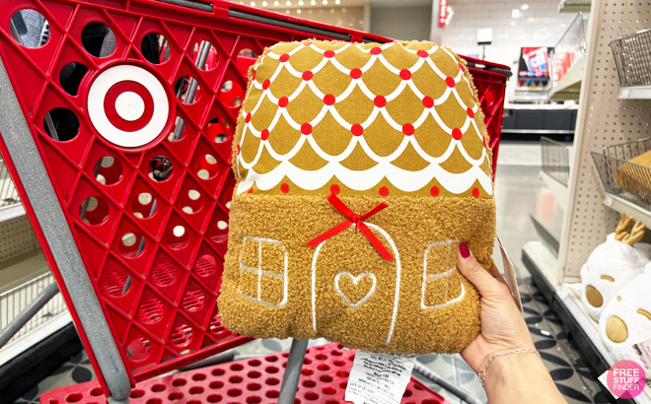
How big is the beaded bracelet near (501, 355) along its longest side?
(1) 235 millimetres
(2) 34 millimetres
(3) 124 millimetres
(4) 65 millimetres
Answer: 4
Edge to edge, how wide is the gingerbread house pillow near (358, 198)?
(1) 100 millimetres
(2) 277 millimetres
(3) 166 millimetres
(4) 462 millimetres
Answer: 2
